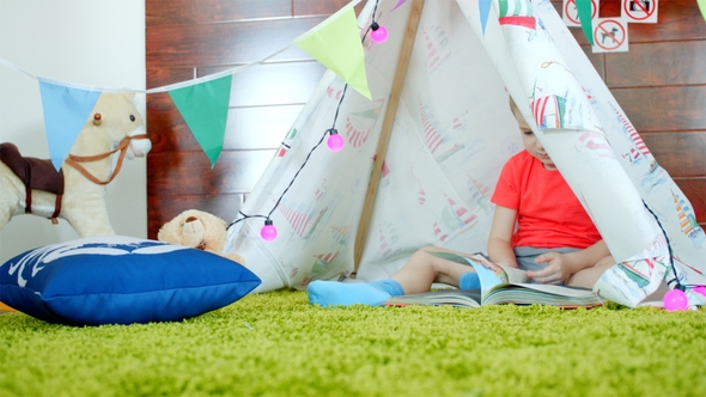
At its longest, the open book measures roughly 0.35 metres.
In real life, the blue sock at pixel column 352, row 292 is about 0.17 metres long.
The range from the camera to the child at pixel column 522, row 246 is 2.09 metres.
